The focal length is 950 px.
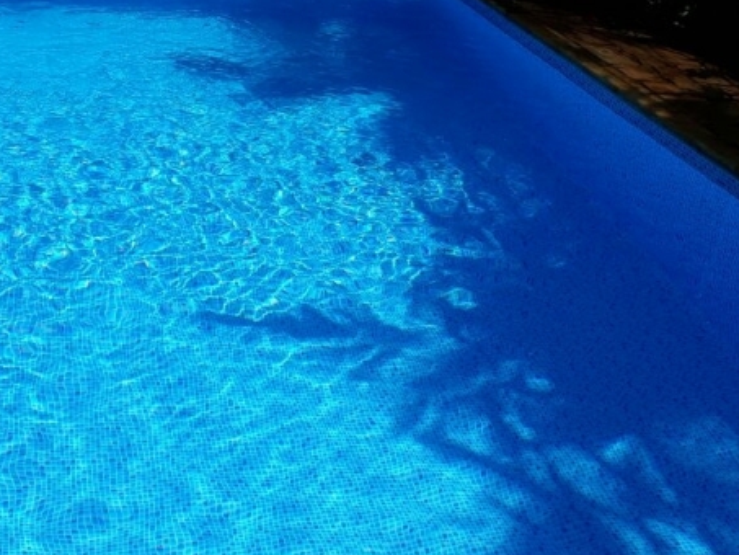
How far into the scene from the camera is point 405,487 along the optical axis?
3142 millimetres

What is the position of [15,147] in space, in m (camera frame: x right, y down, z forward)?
(-1.86, -0.68, 5.03)

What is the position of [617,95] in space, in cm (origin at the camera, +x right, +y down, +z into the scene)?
(148, -108, 578)

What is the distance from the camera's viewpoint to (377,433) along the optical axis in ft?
11.1

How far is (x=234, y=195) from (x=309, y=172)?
52cm

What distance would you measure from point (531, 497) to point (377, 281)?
56.7 inches

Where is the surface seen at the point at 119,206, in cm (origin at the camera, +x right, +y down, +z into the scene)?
(-121, -34, 462)

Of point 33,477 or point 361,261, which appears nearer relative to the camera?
point 33,477

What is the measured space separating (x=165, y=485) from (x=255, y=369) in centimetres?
70

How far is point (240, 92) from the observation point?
6.13m

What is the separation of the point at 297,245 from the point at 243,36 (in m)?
3.14

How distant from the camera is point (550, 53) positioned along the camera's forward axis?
21.3 ft

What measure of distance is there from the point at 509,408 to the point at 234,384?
41.1 inches

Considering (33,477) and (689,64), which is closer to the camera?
(33,477)

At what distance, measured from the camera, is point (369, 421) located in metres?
3.42

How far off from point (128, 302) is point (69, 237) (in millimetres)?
596

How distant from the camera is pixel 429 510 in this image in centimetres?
307

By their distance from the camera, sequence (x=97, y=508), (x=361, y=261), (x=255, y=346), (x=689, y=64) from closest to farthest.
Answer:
(x=97, y=508) → (x=255, y=346) → (x=361, y=261) → (x=689, y=64)

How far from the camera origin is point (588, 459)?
3.39 m

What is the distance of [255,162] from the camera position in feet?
17.2

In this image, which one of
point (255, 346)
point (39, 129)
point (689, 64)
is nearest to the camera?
point (255, 346)

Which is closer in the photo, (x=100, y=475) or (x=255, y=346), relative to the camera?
(x=100, y=475)

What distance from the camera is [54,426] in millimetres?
3208
